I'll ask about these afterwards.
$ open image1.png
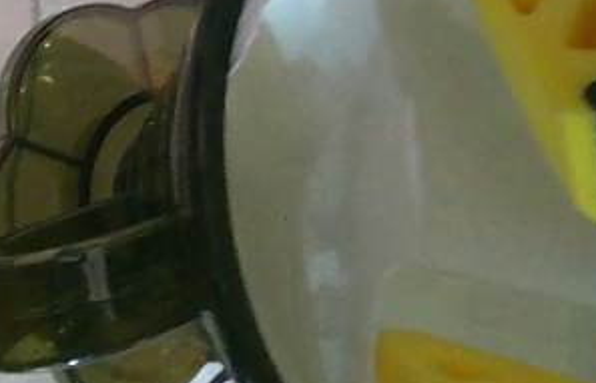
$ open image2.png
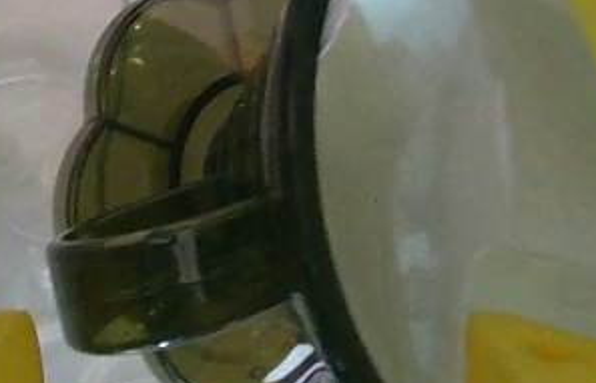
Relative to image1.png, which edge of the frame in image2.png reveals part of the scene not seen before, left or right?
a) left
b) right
a
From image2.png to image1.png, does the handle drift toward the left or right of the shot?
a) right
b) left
b
